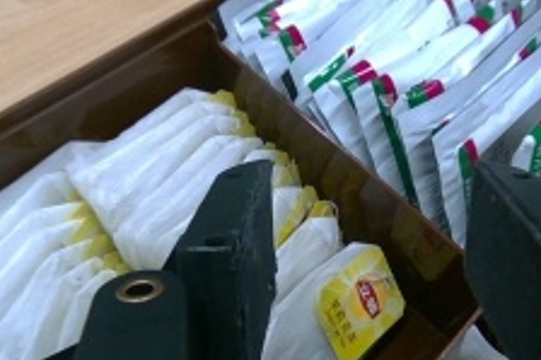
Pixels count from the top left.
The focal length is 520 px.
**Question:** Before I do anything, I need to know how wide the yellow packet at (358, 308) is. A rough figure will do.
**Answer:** 30 millimetres

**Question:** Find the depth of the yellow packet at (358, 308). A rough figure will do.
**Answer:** 164 millimetres

